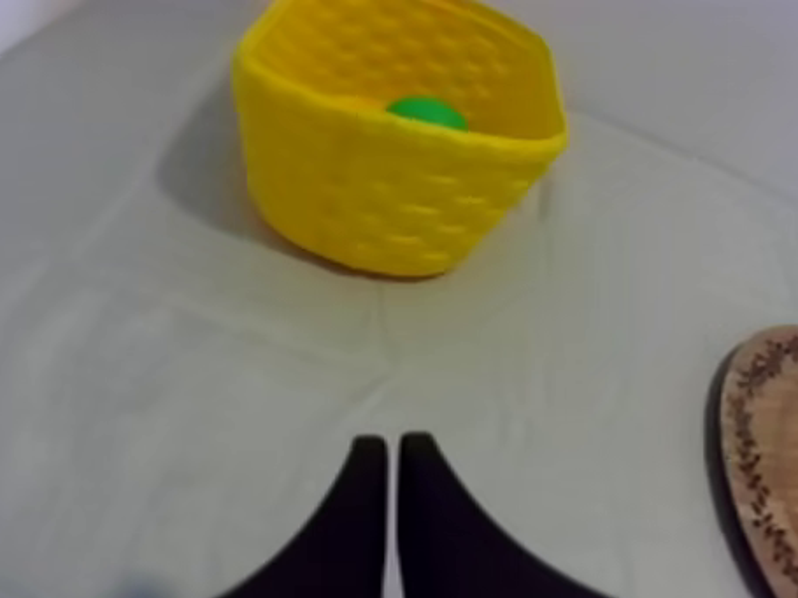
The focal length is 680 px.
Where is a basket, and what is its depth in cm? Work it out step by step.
Location: (391, 177)
Edge pixels: (242, 139), (565, 139)
Span in pixels = 565 − 242 = 323 px
True span ≈ 18.0 cm
Depth = focal length × true span / span in pixels = 680 × 18.0 / 323 = 37.9 cm
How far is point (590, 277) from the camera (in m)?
0.476
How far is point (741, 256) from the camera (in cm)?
55.8
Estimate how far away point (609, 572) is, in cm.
31.2
